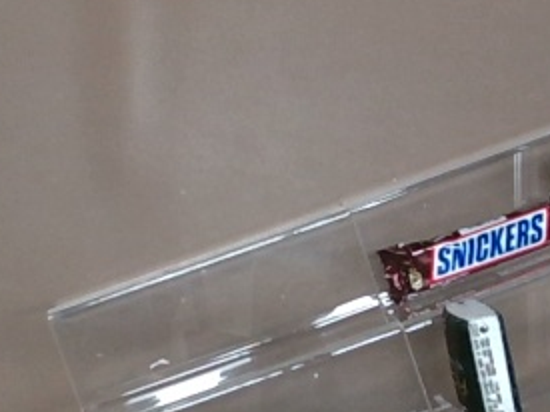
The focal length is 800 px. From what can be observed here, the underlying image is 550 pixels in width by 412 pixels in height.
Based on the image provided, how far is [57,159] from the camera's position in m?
0.581

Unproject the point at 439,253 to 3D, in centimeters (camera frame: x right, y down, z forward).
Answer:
(10.2, 2.9, 49.4)

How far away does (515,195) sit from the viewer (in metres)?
0.594

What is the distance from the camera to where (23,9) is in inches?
22.84

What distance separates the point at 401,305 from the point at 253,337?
0.395ft

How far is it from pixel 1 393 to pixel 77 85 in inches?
9.19

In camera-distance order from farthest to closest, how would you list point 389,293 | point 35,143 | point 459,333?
point 35,143 > point 389,293 > point 459,333

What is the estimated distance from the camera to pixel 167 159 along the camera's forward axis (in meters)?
0.585

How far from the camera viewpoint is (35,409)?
582mm

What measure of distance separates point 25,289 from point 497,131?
370 millimetres

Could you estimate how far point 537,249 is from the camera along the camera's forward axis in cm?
50.5

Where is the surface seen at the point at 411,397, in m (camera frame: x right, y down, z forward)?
(0.101, 0.141, 0.585)

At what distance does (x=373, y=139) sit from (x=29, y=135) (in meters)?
0.253

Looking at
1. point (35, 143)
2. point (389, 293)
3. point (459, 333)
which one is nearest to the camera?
point (459, 333)

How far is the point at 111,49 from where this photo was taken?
0.584 meters

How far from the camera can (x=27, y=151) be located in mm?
580

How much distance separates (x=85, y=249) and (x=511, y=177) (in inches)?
12.63

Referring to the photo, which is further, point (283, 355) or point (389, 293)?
point (283, 355)

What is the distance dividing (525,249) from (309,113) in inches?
7.32

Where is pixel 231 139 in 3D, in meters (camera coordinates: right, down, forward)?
(-0.032, -0.049, 0.587)

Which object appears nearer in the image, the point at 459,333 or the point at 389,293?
the point at 459,333

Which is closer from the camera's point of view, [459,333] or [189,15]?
[459,333]

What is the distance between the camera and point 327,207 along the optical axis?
588mm
